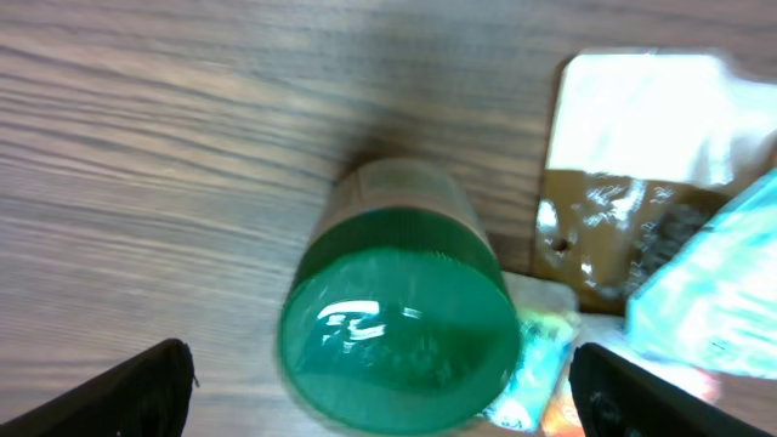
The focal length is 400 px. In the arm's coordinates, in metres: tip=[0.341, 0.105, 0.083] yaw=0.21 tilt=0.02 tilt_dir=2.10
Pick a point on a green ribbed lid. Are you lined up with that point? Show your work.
Green ribbed lid: pixel (401, 339)
Where the gripper would land: (384, 338)
Gap right in the image ≈ 0.004 m
Gap up in the image ≈ -0.001 m
Image right, in the arm's axes = (cos(yaw), sin(yaw)) = (cos(0.21), sin(0.21)) = (0.978, 0.208)
Image up, in the arm's axes = (-sin(yaw), cos(yaw)) = (-0.208, 0.978)
Move = gap right * image right + gap up * image up = 0.004 * (0.978, 0.208) + (-0.001) * (-0.208, 0.978) = (0.004, 0.000) m
Target = tip + move = (0.341, 0.105) + (0.004, 0.000) = (0.345, 0.105) m
Distance to move = sqrt(0.004^2 + 0.000^2) = 0.004 m
Lined up (within 0.02 m)? 0.004 < 0.02, so yes
